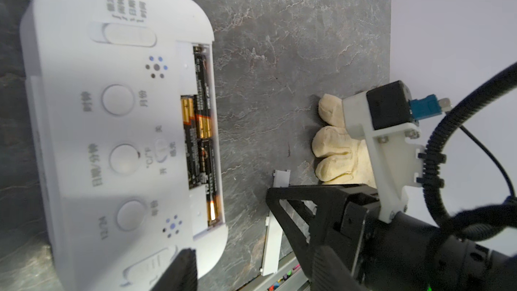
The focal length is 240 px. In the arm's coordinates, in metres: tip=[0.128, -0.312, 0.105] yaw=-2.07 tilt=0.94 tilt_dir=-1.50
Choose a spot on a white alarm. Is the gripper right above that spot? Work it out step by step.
White alarm: pixel (111, 121)
Where the gripper would land: (188, 231)
Error right in the picture ≈ -0.035 m
Error up in the picture ≈ 0.052 m
Picture right, in the arm's axes = (cos(yaw), sin(yaw)) = (cos(-2.07), sin(-2.07)) = (-0.479, -0.878)
Picture up, in the arm's axes = (-sin(yaw), cos(yaw)) = (0.878, -0.479)
Move = error right * picture right + error up * picture up = -0.035 * (-0.479, -0.878) + 0.052 * (0.878, -0.479) = (0.062, 0.006) m
Goal = tip + move = (0.128, -0.312) + (0.062, 0.006) = (0.190, -0.306) m
Distance to move = sqrt(0.062^2 + 0.006^2) = 0.062 m
Lined up (within 0.02 m)? 0.062 >= 0.02, so no
